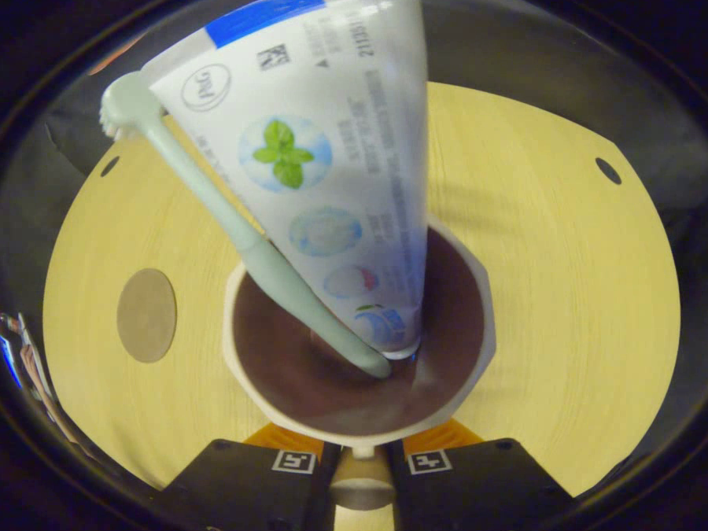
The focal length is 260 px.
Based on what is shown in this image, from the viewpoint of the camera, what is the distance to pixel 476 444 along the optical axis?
59 mm

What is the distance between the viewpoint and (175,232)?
19.1cm

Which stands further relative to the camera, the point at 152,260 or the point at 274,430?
the point at 152,260

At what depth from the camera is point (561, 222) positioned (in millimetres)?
168

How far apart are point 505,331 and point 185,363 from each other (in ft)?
0.819

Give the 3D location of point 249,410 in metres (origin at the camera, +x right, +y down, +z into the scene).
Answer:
(-0.079, 0.119, 0.145)

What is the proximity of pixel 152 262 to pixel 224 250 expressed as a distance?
0.093 meters

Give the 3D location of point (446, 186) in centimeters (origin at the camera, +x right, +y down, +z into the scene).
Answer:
(7.3, -7.3, 18.3)

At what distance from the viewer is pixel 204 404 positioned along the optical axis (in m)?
0.146

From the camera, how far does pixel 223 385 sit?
15.1 centimetres

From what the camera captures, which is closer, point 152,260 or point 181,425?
point 181,425

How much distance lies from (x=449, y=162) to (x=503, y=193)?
55 mm

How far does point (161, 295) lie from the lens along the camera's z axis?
0.174 meters

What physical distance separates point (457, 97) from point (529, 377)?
1.109 feet

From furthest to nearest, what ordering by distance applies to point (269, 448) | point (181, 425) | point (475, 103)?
point (475, 103)
point (181, 425)
point (269, 448)

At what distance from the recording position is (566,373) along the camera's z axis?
132 millimetres

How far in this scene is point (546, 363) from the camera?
0.451 ft

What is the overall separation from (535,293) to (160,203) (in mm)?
366

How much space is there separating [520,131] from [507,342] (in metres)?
0.258

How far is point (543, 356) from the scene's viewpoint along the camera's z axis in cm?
13.9

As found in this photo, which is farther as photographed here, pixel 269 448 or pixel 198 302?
pixel 198 302

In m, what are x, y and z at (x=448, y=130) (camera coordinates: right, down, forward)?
(0.090, -0.152, 0.202)

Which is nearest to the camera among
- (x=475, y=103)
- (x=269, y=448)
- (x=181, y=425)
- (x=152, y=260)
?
(x=269, y=448)
